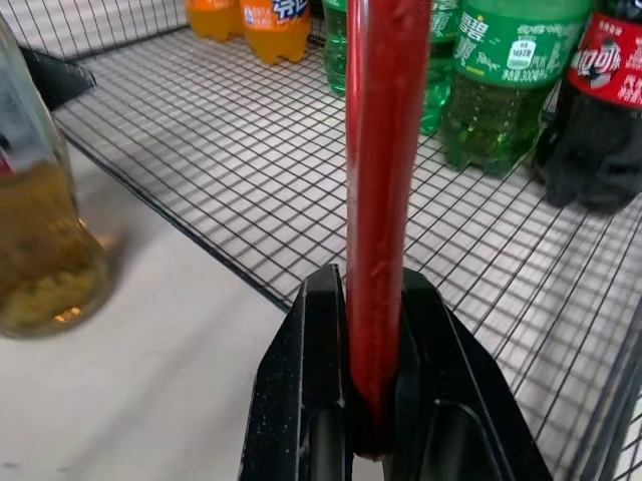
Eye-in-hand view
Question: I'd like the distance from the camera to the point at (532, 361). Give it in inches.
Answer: 6.7 inches

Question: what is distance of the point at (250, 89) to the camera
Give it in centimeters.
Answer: 34.7 centimeters

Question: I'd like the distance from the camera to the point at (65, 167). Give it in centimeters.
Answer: 15.3 centimeters

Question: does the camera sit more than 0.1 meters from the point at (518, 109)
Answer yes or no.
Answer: yes

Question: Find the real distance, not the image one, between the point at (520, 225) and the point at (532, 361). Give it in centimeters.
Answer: 8.9 centimeters

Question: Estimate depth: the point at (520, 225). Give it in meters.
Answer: 0.229 meters

